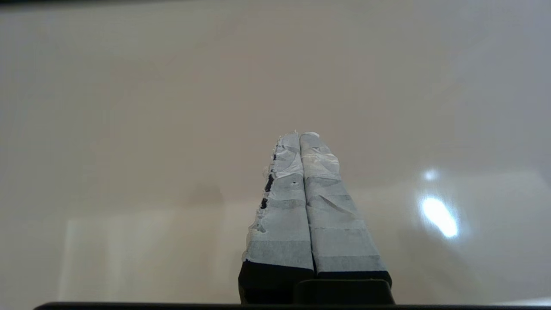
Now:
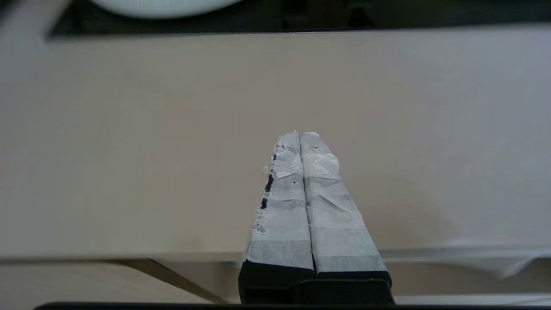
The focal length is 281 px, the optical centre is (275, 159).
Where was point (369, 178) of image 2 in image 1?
[370, 220]
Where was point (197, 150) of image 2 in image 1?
[147, 193]
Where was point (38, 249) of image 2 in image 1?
out of view
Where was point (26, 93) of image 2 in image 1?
out of view
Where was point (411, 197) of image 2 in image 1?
[418, 243]
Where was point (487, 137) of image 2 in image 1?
[507, 152]
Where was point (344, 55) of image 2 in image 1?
[334, 30]
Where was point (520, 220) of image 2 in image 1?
[536, 263]
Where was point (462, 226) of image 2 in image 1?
[474, 276]
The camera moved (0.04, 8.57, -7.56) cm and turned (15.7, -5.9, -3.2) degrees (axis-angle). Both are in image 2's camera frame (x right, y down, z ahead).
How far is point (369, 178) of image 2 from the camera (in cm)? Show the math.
Match in image 1: (370, 220)
Lens distortion: small
Corrected for the turn = (370, 220) rotated by (-15.7, 5.9, 3.2) degrees = (410, 320)
Shift in y = 320 − 178 = 142 px
Pixels from centre = 320 − 159 = 161 px
Depth = (focal length × move down − pixels from centre × move ahead) ÷ shift = (281 × 8.57 − 161 × (-7.56)) ÷ 142 = (2408.17 − (-1217.16)) ÷ 142 = 3625.33 ÷ 142 = 25.5 cm
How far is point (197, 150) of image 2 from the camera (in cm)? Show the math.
Match in image 1: (147, 193)
Lens distortion: small
Corrected for the turn = (147, 193) rotated by (-15.7, 5.9, 3.2) degrees = (169, 266)
Shift in y = 266 − 150 = 116 px
Pixels from centre = 266 − 159 = 107 px
Depth = (focal length × move down − pixels from centre × move ahead) ÷ shift = (281 × 8.57 − 107 × (-7.56)) ÷ 116 = (2408.17 − (-808.92)) ÷ 116 = 3217.09 ÷ 116 = 27.7 cm
